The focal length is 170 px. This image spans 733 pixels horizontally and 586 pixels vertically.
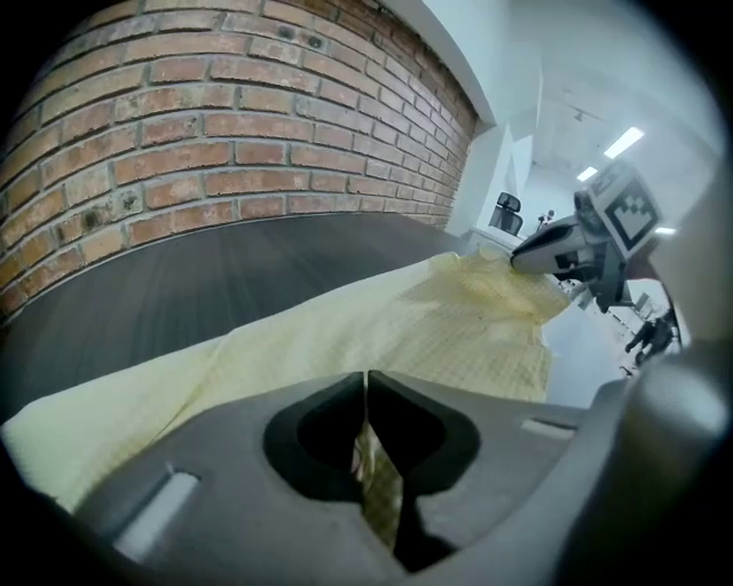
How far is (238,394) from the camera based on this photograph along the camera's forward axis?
9.8cm

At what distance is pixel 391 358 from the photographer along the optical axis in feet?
0.458

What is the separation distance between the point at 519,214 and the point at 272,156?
2.704 meters

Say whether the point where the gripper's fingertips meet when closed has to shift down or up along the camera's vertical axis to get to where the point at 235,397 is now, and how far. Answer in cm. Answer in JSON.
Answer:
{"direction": "down", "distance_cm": 2.5}

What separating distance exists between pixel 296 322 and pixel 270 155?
0.379 meters

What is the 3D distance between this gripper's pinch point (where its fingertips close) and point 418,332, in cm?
6.5

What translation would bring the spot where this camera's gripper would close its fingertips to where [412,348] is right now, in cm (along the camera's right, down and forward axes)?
(3.3, 0.0, 3.8)

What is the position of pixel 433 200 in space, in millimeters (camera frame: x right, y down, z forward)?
(358, -474, 840)

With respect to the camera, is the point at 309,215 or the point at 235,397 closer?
the point at 235,397

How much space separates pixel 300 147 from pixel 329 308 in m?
0.399

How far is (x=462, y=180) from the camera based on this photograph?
940 mm

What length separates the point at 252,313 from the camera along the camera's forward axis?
141 mm

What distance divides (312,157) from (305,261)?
311 mm

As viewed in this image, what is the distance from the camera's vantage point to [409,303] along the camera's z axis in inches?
7.41

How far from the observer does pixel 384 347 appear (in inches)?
5.69

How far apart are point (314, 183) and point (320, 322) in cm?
40.4

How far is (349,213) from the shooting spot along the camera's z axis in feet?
1.676

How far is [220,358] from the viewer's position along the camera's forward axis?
96mm

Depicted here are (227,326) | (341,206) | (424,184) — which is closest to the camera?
(227,326)

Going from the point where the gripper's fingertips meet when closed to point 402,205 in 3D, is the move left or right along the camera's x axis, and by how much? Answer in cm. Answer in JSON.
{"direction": "right", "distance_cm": 14.3}

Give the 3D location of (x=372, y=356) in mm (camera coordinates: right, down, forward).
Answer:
(5, 56, 137)

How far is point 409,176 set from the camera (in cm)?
61.9

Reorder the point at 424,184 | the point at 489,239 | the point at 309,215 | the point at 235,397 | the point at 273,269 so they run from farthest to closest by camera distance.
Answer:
1. the point at 489,239
2. the point at 424,184
3. the point at 309,215
4. the point at 273,269
5. the point at 235,397

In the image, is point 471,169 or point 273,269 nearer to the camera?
point 273,269

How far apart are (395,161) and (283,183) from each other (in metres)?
0.407

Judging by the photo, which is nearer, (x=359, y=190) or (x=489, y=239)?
(x=359, y=190)

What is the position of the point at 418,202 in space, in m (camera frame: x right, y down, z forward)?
(0.244, -0.412, 0.752)
